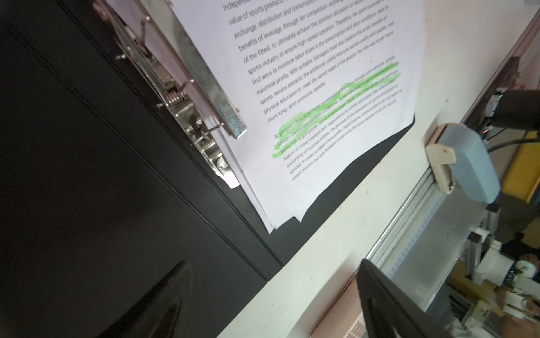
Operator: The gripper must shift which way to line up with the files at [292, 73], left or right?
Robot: That's right.
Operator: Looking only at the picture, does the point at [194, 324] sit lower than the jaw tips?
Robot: Yes.
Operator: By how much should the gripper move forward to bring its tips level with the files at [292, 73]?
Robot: I'd say 0.088 metres.
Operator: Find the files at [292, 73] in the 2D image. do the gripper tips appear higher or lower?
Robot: The gripper tips are lower in the 2D image.
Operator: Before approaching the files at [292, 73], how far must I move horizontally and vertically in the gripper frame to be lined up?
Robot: Shift 0.017 metres right and 0.083 metres up.
